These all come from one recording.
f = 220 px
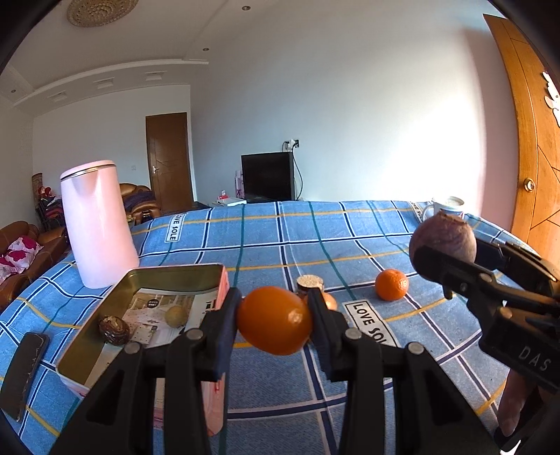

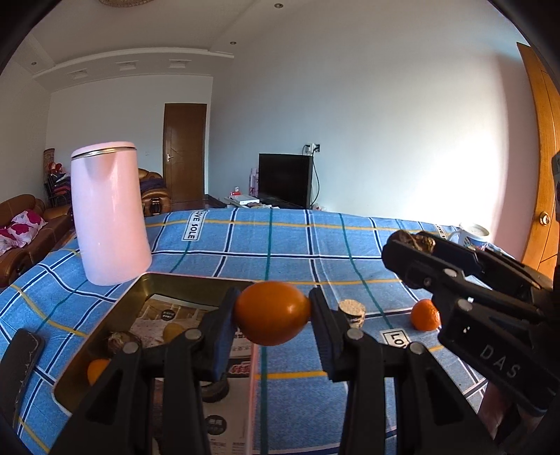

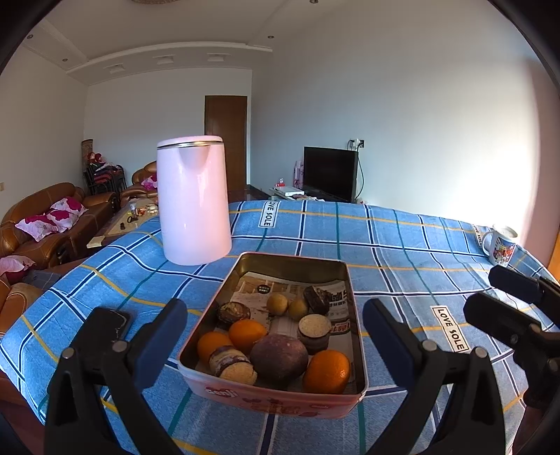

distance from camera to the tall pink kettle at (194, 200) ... 0.32m
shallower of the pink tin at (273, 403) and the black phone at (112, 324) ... The pink tin
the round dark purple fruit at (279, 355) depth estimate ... 0.15m
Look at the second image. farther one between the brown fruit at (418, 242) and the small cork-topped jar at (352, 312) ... The small cork-topped jar
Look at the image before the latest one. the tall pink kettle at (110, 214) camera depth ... 0.24m
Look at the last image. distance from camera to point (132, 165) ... 3.23m
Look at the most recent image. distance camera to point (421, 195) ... 1.21m
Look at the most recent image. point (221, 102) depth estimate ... 3.57m
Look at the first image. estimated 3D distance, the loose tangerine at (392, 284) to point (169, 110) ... 4.69m
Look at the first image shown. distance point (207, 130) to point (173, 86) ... 1.59m
